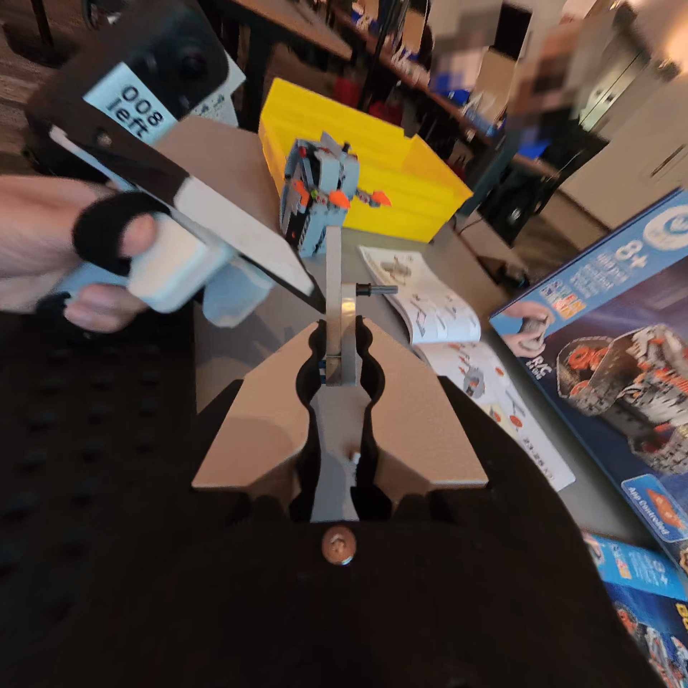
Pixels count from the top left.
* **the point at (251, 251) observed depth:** 12.0 centimeters
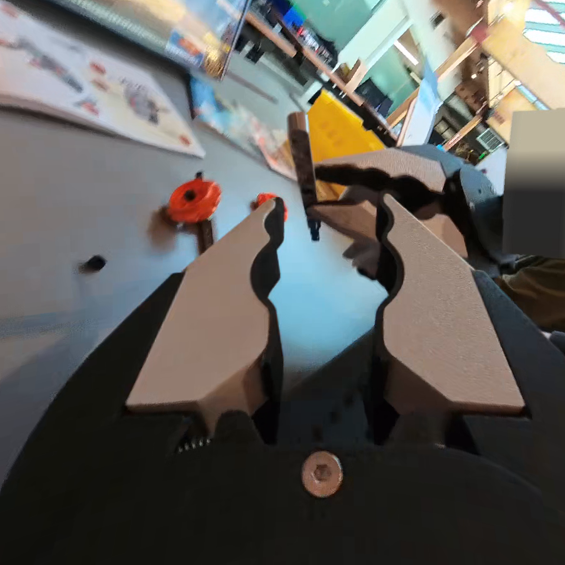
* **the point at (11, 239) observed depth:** 18.1 centimeters
